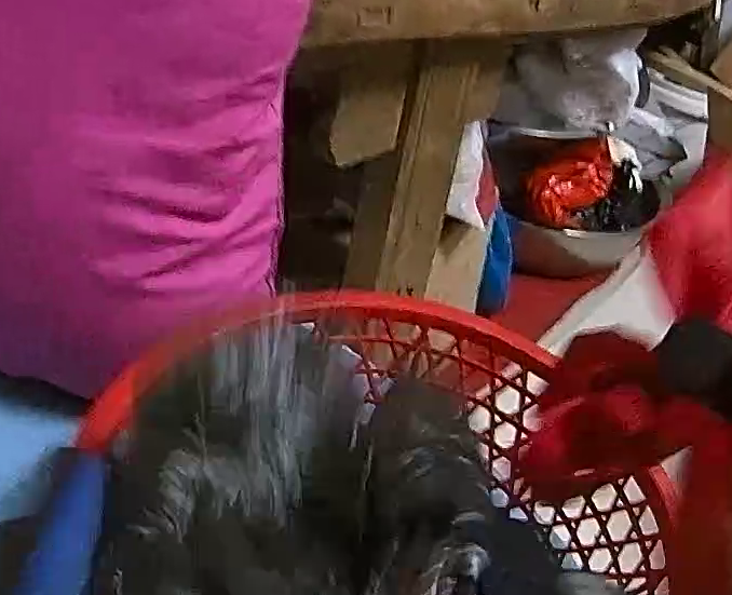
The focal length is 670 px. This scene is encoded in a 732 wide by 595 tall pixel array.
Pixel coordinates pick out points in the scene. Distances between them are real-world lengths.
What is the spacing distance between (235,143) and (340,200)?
1.191ft

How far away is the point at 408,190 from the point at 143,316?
0.326 metres

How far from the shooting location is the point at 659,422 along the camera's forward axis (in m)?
0.157

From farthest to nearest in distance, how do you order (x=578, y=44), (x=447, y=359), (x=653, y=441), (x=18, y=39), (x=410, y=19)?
(x=578, y=44)
(x=410, y=19)
(x=447, y=359)
(x=18, y=39)
(x=653, y=441)

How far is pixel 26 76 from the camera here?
251 mm

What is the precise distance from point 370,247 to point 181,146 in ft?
1.129

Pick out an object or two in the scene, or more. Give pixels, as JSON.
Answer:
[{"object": "red mesh basket", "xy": [607, 510]}, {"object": "dark crumpled bag", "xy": [283, 585]}]

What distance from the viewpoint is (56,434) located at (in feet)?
1.201

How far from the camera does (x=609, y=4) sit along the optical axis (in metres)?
0.699

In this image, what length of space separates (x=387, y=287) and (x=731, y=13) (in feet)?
6.122

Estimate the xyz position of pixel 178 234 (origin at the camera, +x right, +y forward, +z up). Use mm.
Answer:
(-84, 290, 28)

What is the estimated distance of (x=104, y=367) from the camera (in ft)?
1.096

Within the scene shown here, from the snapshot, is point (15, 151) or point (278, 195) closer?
point (15, 151)

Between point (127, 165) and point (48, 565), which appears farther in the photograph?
point (127, 165)

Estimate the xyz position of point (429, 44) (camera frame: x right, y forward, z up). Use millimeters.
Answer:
(54, 496, 198)

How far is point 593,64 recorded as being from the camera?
3.397ft

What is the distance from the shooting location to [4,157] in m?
0.265

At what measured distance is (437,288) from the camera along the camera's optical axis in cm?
89.7
